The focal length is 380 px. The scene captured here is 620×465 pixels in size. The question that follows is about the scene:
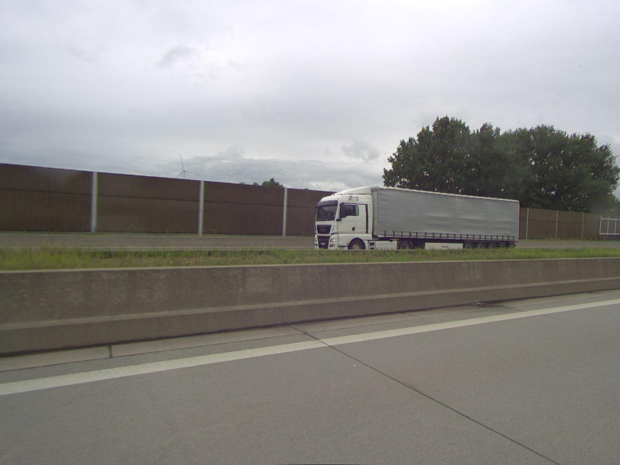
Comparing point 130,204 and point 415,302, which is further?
point 130,204

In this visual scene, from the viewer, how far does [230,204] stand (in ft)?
86.1

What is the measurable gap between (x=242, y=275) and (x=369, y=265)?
8.48ft

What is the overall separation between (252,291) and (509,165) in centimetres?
4968

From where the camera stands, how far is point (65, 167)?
2178 centimetres

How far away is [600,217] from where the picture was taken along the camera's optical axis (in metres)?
50.6

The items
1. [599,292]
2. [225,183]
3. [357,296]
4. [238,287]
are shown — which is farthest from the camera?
[225,183]

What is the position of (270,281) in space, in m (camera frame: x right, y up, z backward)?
(-0.66, -0.78, -6.38)

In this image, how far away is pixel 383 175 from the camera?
5398 cm

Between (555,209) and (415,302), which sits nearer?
(415,302)

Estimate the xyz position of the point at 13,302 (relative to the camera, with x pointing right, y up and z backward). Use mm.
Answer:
(-3608, -822, -4804)

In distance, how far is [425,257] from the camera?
30.5 ft

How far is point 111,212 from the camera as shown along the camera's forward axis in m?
22.9

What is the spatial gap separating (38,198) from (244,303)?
2054cm

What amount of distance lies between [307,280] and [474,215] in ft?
74.6

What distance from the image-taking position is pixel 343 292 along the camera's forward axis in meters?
7.11

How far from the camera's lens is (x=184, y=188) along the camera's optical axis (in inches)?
975

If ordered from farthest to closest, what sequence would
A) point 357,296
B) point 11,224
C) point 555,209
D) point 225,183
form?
point 555,209 > point 225,183 > point 11,224 > point 357,296

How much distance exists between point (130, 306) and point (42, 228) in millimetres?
20121

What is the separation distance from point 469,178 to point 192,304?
170ft

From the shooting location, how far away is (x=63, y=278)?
5.08 metres

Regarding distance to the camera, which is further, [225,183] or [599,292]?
[225,183]

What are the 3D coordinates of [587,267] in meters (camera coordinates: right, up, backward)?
(8.59, -1.03, -11.47)
